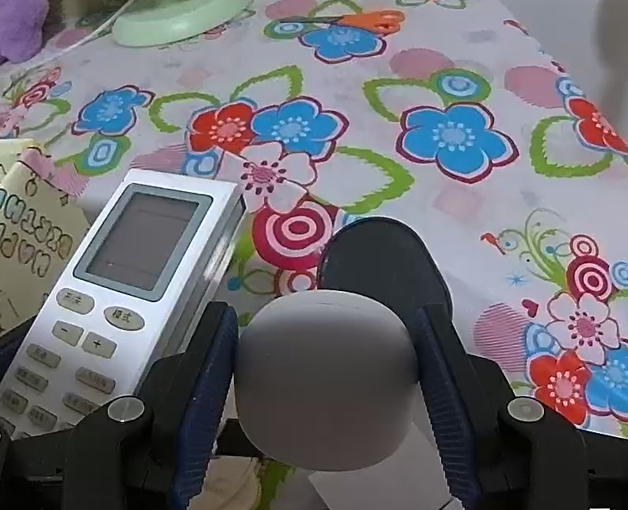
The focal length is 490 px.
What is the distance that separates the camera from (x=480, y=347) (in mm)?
217

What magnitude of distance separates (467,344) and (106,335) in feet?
0.53

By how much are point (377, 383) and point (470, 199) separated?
0.625ft

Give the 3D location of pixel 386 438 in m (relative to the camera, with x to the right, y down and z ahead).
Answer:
(0.018, 0.047, 0.117)

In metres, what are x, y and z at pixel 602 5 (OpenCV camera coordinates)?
(0.475, -0.393, 0.621)

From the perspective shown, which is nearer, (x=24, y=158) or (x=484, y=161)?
(x=24, y=158)

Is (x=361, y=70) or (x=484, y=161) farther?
(x=361, y=70)

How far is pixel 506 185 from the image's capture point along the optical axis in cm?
27.8

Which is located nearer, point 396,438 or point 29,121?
point 396,438

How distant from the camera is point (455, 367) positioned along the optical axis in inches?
3.68

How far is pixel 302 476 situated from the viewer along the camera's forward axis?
192mm

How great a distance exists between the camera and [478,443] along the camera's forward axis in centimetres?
7.4

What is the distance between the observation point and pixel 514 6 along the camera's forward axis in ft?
2.06

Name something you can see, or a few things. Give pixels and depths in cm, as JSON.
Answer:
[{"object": "grey puck", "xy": [326, 384], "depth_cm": 11.2}]

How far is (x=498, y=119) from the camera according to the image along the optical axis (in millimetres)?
320

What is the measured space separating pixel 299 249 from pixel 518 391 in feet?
0.45

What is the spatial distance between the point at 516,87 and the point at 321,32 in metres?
0.20

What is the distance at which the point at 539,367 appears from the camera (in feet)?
0.67
